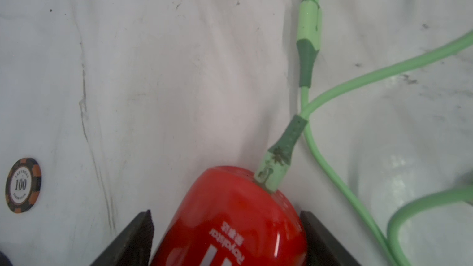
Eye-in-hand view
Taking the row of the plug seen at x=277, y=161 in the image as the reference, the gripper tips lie below it.
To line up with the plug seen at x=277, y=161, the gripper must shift right.
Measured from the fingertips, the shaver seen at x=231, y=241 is 2.3 cm away.
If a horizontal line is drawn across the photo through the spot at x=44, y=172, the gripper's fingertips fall below it.
